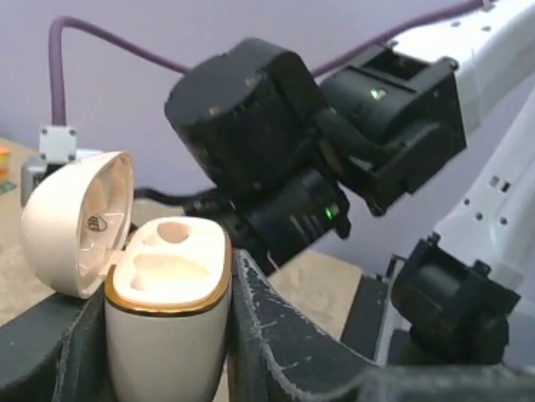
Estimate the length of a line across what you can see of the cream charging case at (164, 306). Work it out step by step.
True size ≈ 5.3 cm
Endpoints: (72, 163), (217, 389)
Size in the image = √((217 - 72)² + (389 - 163)²) = 269 px
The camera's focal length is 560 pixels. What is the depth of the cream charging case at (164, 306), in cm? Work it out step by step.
Distance from the camera = focal length × true size / size in the image = 560 × 5.3 / 269 = 11.0 cm
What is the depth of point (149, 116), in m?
0.861
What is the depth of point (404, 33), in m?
0.359
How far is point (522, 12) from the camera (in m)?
0.333
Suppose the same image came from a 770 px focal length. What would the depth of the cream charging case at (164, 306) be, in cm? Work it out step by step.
Distance from the camera = focal length × true size / size in the image = 770 × 5.3 / 269 = 15.2 cm
